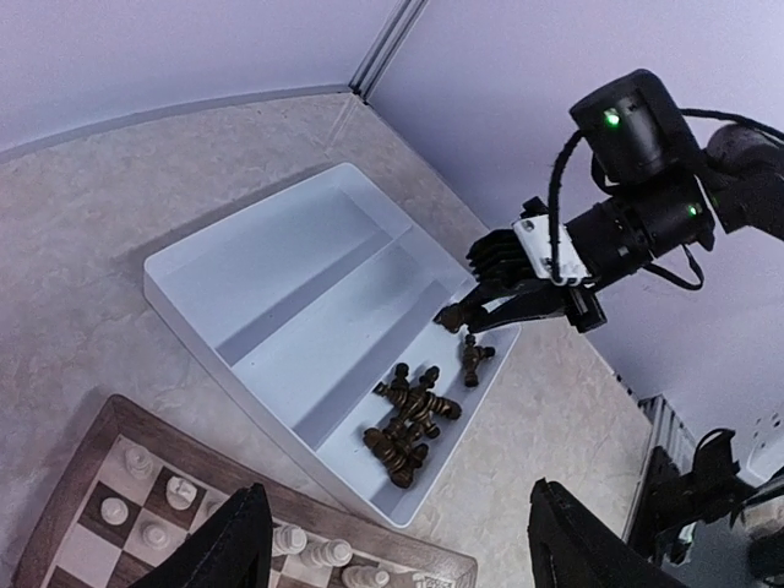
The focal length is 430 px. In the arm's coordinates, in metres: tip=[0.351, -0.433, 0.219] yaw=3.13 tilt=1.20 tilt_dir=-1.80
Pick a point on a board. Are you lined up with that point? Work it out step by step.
Board: pixel (75, 550)
Spot straight below the gripper: (244, 554)
Error right in the picture: about -0.105 m
Error up in the picture: about -0.023 m
Picture right, in the arm's axes = (cos(yaw), sin(yaw)) = (cos(3.13), sin(3.13)) = (-1.000, 0.012)
Picture up, in the arm's axes = (-sin(yaw), cos(yaw)) = (-0.012, -1.000)
Move = error right * picture right + error up * picture up = -0.105 * (-1.000, 0.012) + (-0.023) * (-0.012, -1.000) = (0.105, 0.022) m
Goal = tip + move = (0.351, -0.433) + (0.105, 0.022) = (0.456, -0.411) m
Distance to move = sqrt(0.105^2 + 0.022^2) = 0.107 m
Lined up (within 0.02 m)? 0.107 >= 0.02, so no
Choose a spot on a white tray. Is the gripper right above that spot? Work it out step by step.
White tray: pixel (316, 288)
Spot straight below the gripper: (244, 554)
Error right in the picture: about 0.030 m
Error up in the picture: about 0.233 m
Picture right, in the arm's axes = (cos(yaw), sin(yaw)) = (cos(3.13), sin(3.13)) = (-1.000, 0.012)
Picture up, in the arm's axes = (-sin(yaw), cos(yaw)) = (-0.012, -1.000)
Move = error right * picture right + error up * picture up = 0.030 * (-1.000, 0.012) + 0.233 * (-0.012, -1.000) = (-0.033, -0.233) m
Goal = tip + move = (0.351, -0.433) + (-0.033, -0.233) = (0.318, -0.666) m
Distance to move = sqrt((-0.033)^2 + (-0.233)^2) = 0.235 m
Lined up (within 0.02 m)? 0.235 >= 0.02, so no
